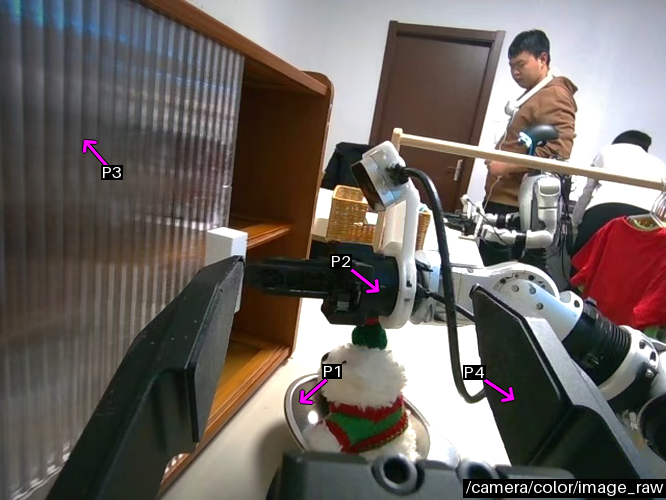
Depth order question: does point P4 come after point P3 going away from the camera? no
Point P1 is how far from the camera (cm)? 38.4 cm
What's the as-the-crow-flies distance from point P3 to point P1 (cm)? 29.2 cm
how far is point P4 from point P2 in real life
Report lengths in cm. 19.9 cm
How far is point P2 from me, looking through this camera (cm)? 28.7 cm
